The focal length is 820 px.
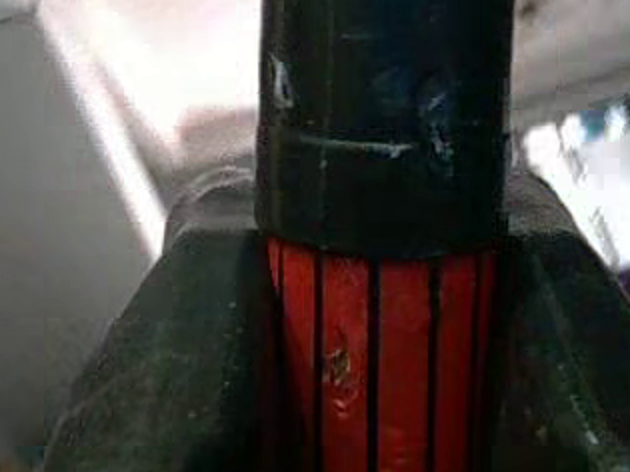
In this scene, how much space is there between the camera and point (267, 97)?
0.224 feet

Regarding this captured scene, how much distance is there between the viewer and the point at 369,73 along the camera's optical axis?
63mm

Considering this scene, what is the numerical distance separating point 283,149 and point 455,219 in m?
0.015

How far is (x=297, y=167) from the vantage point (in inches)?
2.61

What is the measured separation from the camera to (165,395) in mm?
58

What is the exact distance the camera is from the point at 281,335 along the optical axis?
69 mm

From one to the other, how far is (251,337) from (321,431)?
0.015m

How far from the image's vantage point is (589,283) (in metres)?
0.065

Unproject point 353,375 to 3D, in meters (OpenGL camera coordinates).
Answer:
(0.003, -0.012, -0.070)

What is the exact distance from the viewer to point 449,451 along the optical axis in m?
0.071

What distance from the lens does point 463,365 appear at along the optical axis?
0.069m

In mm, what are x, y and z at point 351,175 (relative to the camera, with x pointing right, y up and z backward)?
(3, 5, -65)

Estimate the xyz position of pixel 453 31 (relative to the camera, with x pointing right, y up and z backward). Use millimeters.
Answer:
(11, 16, -63)

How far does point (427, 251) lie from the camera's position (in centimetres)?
6.6
